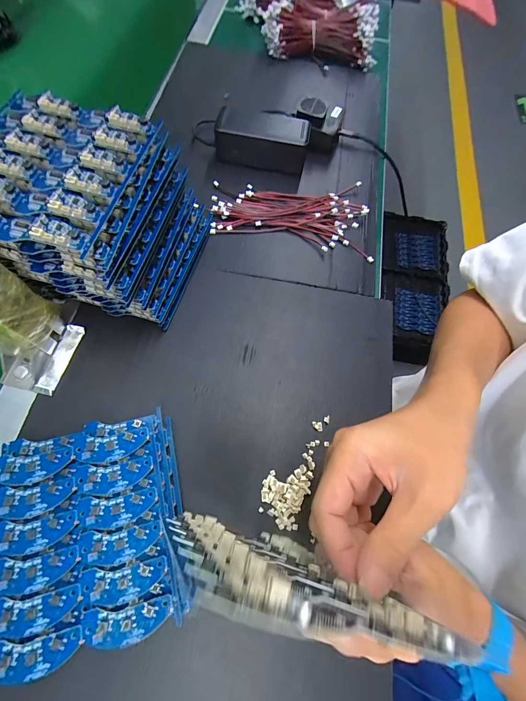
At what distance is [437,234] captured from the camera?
3.737 ft

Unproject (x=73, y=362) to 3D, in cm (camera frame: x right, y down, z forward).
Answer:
(-20.2, 1.2, 32.9)

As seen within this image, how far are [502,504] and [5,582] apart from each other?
43.6 centimetres

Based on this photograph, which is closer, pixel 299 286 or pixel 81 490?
pixel 81 490

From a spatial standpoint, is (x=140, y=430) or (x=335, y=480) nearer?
(x=335, y=480)

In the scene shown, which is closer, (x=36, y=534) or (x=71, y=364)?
(x=36, y=534)

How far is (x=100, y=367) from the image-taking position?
0.34 meters

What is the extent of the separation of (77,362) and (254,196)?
0.30m

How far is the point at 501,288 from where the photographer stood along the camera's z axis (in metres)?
0.28

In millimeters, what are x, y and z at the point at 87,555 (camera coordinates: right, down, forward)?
(-139, 162, 246)

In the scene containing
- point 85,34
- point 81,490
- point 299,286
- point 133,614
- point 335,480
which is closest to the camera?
point 335,480

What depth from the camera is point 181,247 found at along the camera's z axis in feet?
1.14

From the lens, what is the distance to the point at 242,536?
238 millimetres

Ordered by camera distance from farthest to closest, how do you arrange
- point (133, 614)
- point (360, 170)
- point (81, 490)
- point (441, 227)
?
point (441, 227) → point (360, 170) → point (81, 490) → point (133, 614)

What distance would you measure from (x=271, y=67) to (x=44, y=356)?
23.79 inches

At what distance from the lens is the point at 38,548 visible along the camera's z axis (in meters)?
0.24

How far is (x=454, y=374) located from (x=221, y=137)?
41.8 cm

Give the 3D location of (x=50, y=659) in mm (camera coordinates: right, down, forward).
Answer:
(-150, 218, 219)

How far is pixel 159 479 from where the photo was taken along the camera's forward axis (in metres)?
0.27

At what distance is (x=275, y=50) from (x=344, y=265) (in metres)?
0.43

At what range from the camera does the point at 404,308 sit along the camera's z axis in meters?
1.06

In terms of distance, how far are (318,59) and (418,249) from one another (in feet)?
2.50

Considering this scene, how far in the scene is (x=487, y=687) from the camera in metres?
0.20
